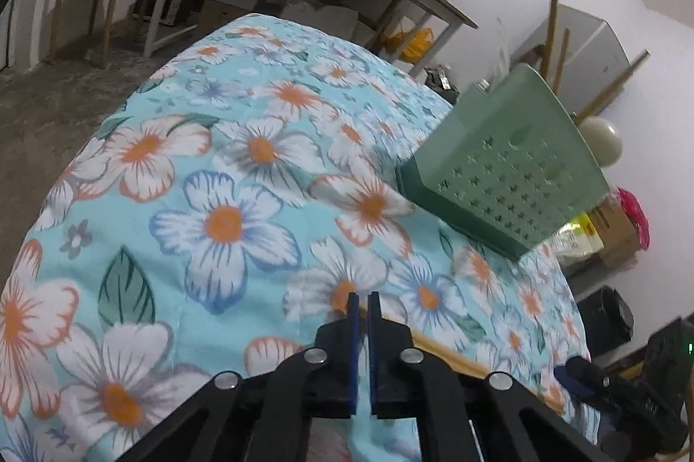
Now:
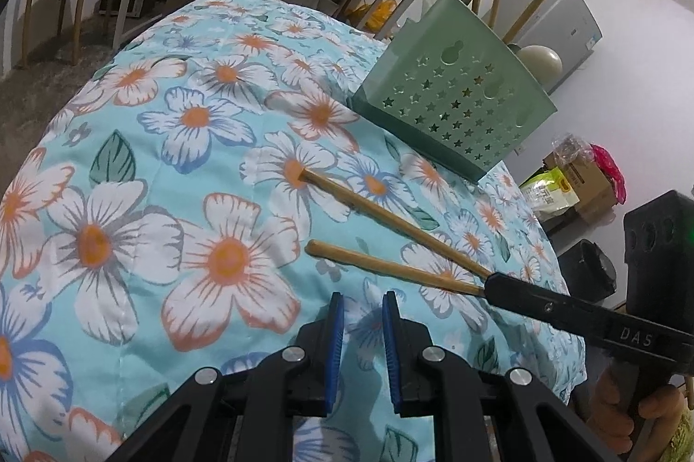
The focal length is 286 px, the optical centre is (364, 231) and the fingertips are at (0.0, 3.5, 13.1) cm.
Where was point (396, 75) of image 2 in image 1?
[457, 157]
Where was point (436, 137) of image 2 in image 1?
[488, 219]
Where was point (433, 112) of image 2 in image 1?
[489, 196]
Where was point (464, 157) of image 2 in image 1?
[512, 238]
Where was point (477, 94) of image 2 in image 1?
[537, 178]
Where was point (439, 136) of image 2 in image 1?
[490, 218]
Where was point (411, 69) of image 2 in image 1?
[474, 150]
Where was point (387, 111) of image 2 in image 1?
[442, 194]
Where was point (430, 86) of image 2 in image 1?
[492, 169]
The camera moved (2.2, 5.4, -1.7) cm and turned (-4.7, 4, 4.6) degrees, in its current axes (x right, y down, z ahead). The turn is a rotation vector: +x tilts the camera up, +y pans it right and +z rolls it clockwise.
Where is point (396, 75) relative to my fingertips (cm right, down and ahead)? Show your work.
In image 1: (457, 157)
Lens distortion: too large to triangulate
Depth ≈ 20.7 cm
Right of the camera ≈ 2.6 cm
Down from the camera ≈ -12.7 cm
From the fingertips = (right, down, depth) - fingertips = (2.6, -12.7, 20.7) - (0.0, 3.5, 13.1) = (2.6, -16.2, 7.6) cm
Between the fingers? no
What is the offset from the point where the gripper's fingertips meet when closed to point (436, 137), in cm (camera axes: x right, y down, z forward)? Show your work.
In image 1: (488, 219)
Lens distortion: too large to triangulate
Depth ≈ 26.4 cm
Right of the camera ≈ 7.2 cm
Down from the camera ≈ -9.3 cm
From the fingertips = (right, down, depth) - fingertips = (7.2, -9.3, 26.4) - (0.0, 3.5, 13.1) = (7.2, -12.8, 13.3) cm
Between the fingers? no
